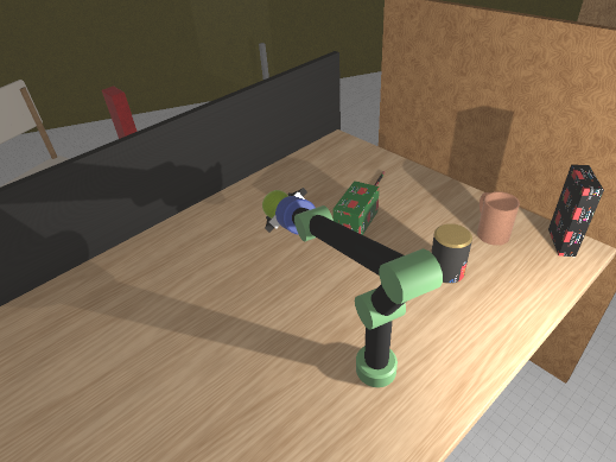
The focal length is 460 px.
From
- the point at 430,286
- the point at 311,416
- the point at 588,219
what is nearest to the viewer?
the point at 430,286

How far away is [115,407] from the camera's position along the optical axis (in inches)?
31.69

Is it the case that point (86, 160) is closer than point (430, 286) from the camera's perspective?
No

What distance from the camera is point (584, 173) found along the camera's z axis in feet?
3.12

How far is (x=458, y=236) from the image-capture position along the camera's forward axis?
932 millimetres

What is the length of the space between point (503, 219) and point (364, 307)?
1.594 ft

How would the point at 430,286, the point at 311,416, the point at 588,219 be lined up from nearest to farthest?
the point at 430,286 → the point at 311,416 → the point at 588,219

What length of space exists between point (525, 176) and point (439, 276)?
3.139ft

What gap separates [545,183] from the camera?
1344 mm

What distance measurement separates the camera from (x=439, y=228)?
95.4 cm

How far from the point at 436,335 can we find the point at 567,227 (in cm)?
37.8

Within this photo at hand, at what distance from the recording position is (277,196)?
1.06 meters

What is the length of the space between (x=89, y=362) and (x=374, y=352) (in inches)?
21.61

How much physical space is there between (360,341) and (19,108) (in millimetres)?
1923

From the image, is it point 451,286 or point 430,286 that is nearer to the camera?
point 430,286

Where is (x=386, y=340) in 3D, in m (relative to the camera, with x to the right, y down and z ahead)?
(0.126, 0.176, 0.749)

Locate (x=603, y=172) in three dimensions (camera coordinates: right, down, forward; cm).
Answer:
(76.4, -15.1, 121.1)

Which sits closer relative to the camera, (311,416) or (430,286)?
(430,286)

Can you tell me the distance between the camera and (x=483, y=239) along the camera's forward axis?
1.07m

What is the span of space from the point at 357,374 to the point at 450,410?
0.16 m

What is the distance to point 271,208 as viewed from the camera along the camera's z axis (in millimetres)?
1057

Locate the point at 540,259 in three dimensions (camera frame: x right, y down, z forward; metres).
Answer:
(0.509, 0.062, 1.024)

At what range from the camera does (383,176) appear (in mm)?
1304
